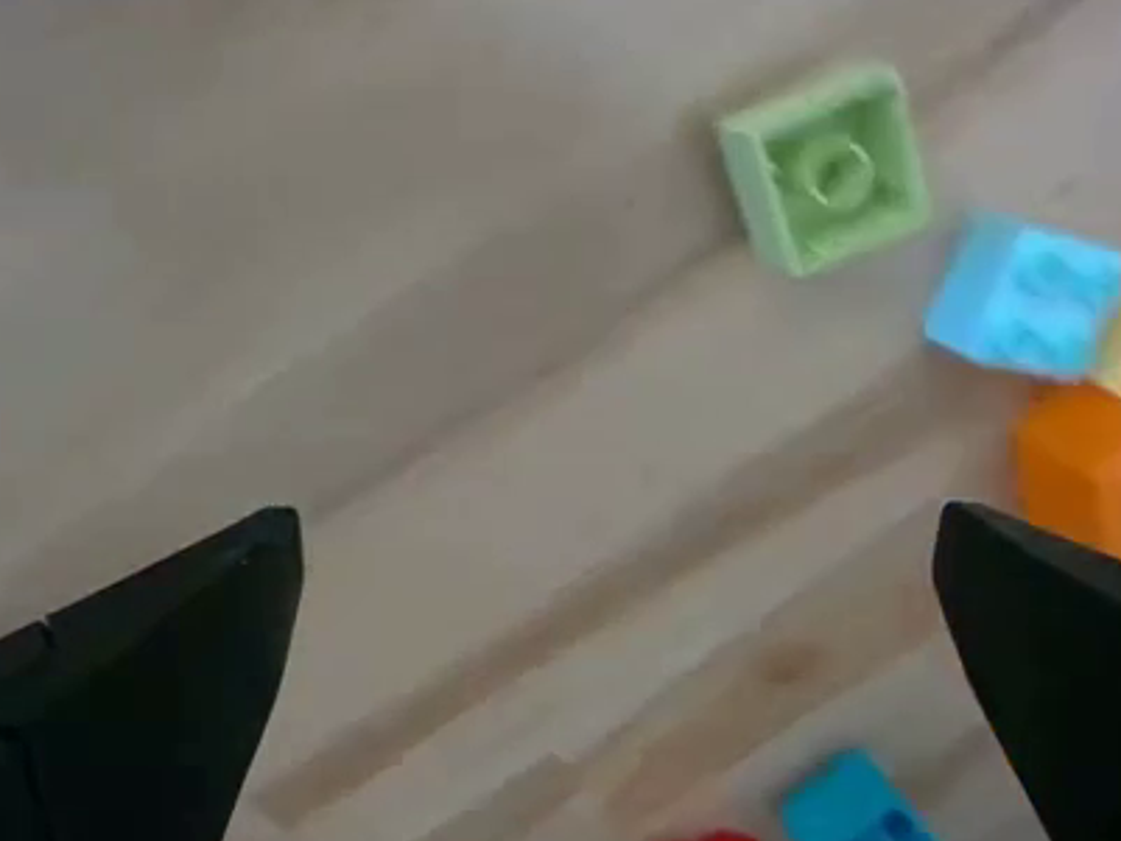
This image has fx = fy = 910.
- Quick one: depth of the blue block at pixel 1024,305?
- 0.202 metres
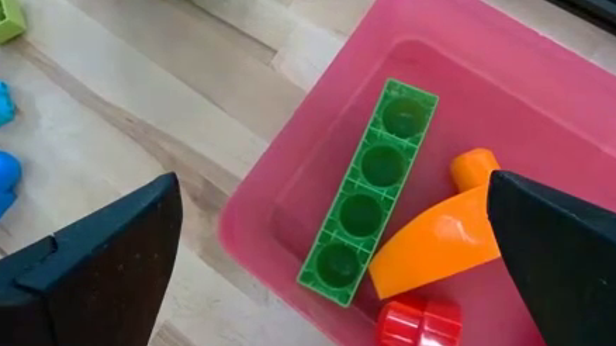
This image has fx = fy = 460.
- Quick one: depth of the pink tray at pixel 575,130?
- 0.282 metres
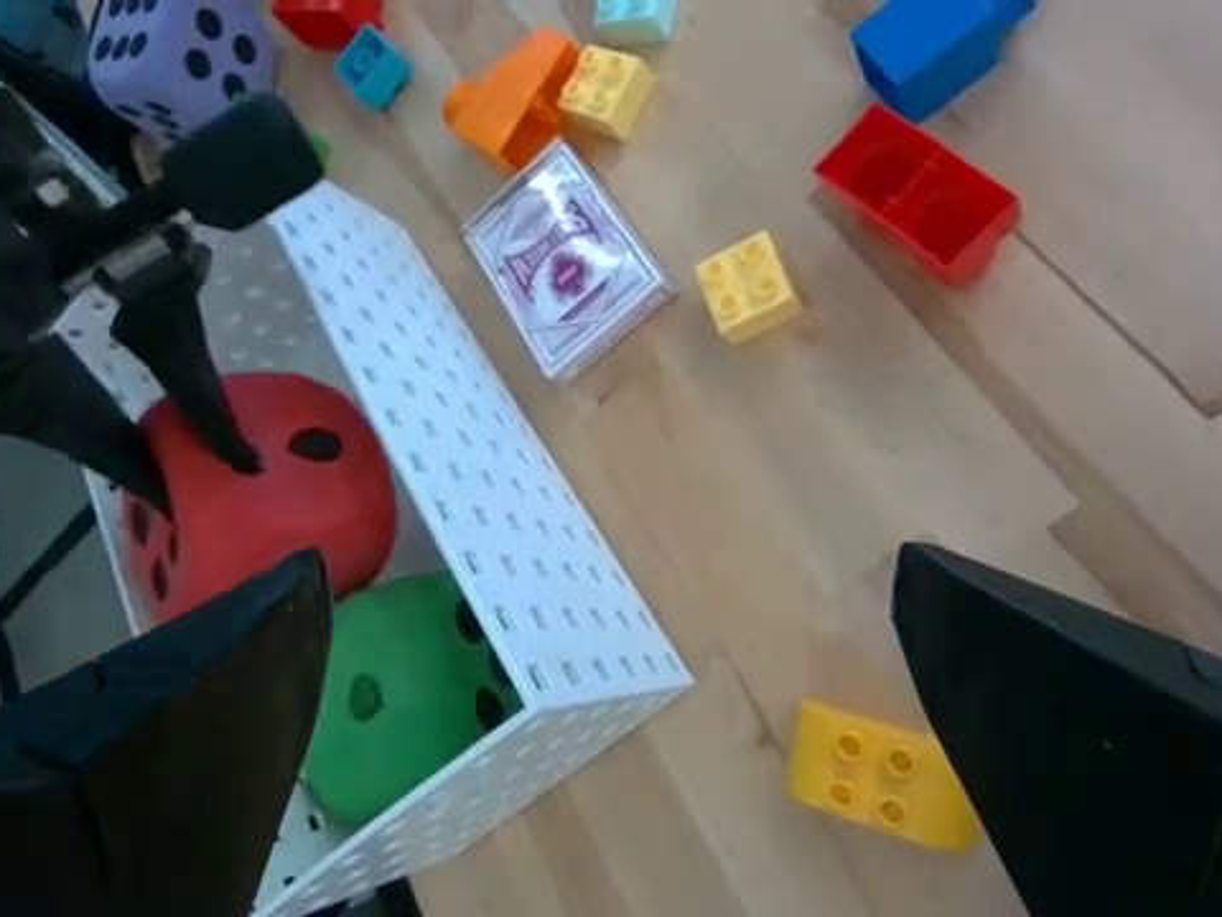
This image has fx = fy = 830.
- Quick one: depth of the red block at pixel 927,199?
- 0.281 metres
